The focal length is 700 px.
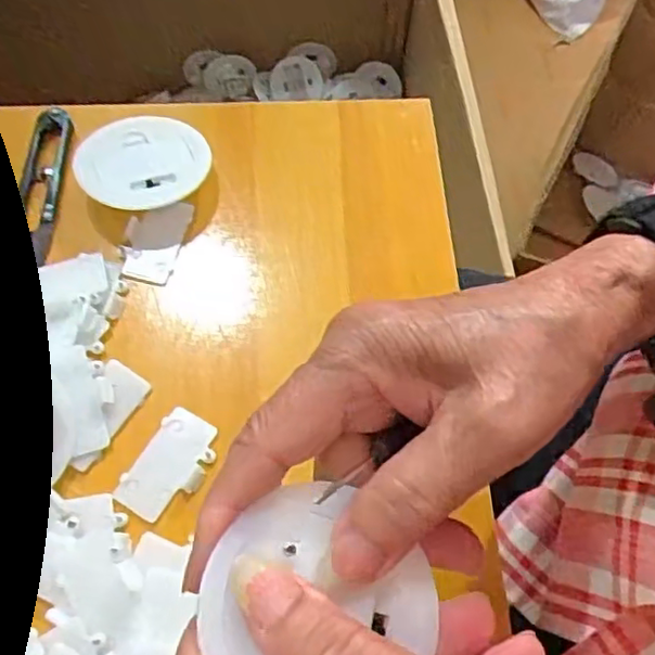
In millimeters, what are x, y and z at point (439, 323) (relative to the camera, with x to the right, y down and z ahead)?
(31, -1, 195)

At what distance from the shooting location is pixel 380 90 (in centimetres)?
89.6

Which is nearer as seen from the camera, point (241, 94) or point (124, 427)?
point (124, 427)

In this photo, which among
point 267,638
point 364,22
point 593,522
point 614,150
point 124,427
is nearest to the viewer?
point 267,638

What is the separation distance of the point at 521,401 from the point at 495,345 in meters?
0.017

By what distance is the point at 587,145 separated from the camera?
0.922m

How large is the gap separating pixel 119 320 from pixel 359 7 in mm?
629

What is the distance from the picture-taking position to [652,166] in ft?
3.071

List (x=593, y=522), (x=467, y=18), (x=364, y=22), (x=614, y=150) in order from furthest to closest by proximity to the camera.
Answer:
(x=467, y=18)
(x=614, y=150)
(x=364, y=22)
(x=593, y=522)

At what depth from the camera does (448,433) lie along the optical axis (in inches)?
7.42

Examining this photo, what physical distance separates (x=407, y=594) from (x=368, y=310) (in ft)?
0.269

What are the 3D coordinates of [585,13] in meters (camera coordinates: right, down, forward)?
(0.405, -0.494, 1.100)

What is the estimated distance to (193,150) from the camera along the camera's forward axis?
13.98 inches

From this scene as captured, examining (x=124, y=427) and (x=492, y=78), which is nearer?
(x=124, y=427)

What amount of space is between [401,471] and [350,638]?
4.5cm

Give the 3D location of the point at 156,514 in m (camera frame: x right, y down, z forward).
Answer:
(-0.072, 0.079, 0.294)

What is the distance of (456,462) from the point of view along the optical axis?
0.606ft

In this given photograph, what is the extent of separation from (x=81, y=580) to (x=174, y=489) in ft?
0.162

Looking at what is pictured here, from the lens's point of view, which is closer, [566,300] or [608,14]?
[566,300]

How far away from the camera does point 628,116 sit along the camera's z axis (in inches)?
34.54

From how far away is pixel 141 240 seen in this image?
1.139 ft

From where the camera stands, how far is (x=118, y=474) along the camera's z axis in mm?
300

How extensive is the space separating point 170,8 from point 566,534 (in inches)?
29.72
